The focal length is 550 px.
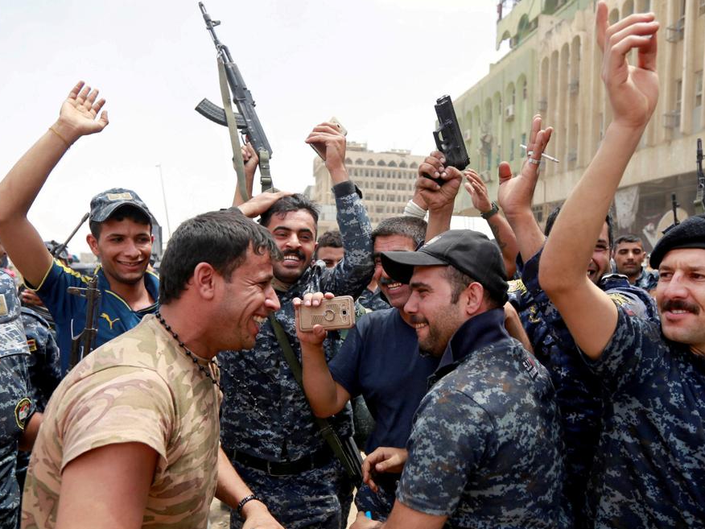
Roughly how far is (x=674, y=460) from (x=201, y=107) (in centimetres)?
432

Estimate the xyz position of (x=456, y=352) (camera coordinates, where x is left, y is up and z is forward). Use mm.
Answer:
(-379, -320, 2035)

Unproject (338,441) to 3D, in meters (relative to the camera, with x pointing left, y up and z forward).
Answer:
(0.08, -0.93, 2.92)

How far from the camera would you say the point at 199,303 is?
1.69 meters

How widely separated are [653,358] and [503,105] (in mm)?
30339

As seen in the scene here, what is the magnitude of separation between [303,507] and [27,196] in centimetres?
209

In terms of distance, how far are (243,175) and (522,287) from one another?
2.05 metres

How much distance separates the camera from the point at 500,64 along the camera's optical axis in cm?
3078

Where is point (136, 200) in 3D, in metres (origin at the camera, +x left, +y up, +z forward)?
(1.23, 0.37, 3.10)

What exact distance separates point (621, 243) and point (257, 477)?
5290 millimetres

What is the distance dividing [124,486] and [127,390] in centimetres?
23

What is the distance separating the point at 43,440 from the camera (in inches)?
56.1

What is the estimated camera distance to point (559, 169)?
24345mm

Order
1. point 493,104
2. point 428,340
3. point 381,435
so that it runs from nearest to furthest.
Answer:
1. point 428,340
2. point 381,435
3. point 493,104

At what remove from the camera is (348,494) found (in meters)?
3.28

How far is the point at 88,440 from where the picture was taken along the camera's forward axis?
122cm

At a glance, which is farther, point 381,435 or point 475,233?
point 381,435

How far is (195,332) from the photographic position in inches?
66.9

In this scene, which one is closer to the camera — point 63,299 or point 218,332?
point 218,332

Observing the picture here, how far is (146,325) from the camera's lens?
5.47 feet

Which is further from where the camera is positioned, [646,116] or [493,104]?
[493,104]

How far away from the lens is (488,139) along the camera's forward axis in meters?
31.5

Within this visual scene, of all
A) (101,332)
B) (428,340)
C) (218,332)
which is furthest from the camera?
(101,332)
